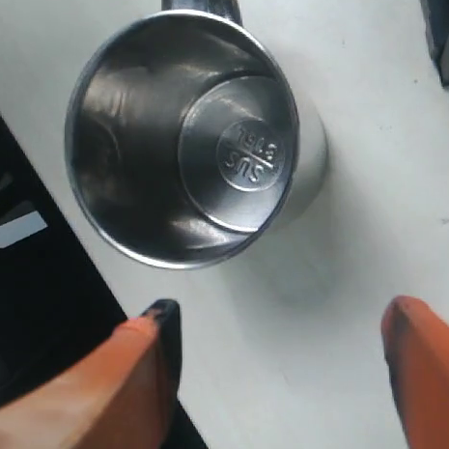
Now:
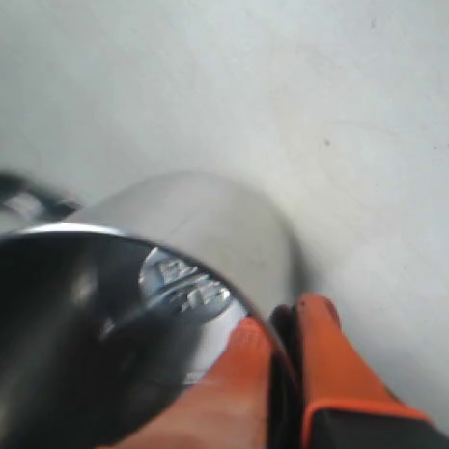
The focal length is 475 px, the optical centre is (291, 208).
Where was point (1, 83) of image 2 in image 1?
[72, 71]
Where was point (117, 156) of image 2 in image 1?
hidden
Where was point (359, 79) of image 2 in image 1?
[332, 81]
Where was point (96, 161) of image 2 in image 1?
hidden
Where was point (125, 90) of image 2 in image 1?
hidden
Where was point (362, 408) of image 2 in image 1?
on the gripper
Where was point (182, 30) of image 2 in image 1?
hidden
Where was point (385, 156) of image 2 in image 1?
[347, 134]
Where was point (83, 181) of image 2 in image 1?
hidden
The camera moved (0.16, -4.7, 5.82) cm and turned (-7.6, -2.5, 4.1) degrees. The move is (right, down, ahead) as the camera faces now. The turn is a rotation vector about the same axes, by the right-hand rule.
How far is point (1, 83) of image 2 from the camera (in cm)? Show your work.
In image 1: (72, 71)
Lens distortion: small
With the camera's turn undone = (72, 71) rotated by (7.6, 2.5, -4.1) degrees = (76, 19)
Parallax in x = 76 - 1 = 75 px
Pixels from centre = 76 - 291 = -215 px
Depth = (focal length * move right - pixels from centre * move ahead) / parallax = (475 * 0.16 - (-215) * 5.82) / 75 = (76 - (-1251.3)) / 75 = 1327.3 / 75 = 17.7 cm
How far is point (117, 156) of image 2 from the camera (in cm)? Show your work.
In image 1: hidden, so can't triangulate
Depth by eye ~ 17.2 cm
